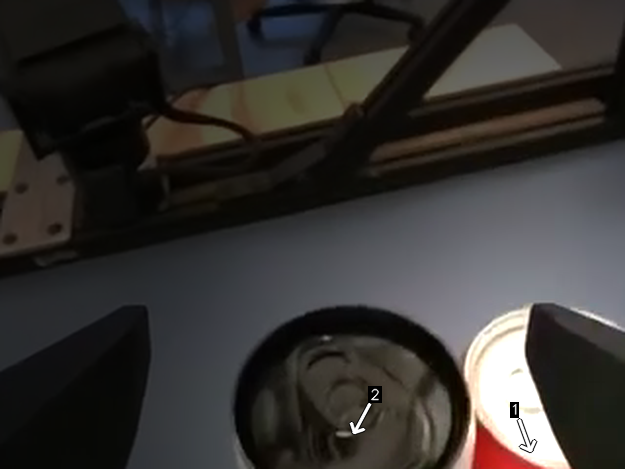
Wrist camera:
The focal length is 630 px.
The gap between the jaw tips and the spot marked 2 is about 3.9 centimetres.
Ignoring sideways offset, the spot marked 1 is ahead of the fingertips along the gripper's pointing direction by 3.5 centimetres.
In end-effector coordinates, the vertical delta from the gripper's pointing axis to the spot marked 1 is 5.4 centimetres down.
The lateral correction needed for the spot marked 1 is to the right.
